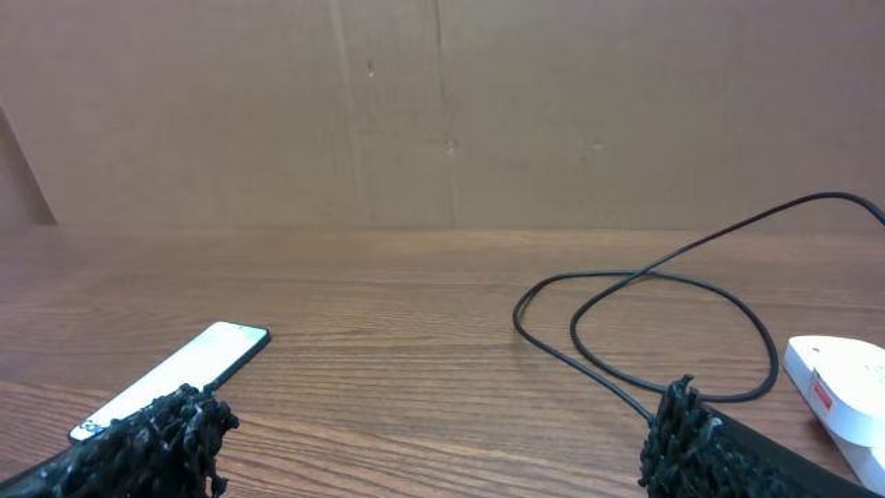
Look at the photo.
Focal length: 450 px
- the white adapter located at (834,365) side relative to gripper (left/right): right
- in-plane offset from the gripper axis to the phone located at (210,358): left: 21 centimeters; down: 20 centimeters
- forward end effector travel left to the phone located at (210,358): 26 centimeters
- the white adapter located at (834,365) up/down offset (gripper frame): down: 12 centimeters
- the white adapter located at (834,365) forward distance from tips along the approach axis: 16 centimeters
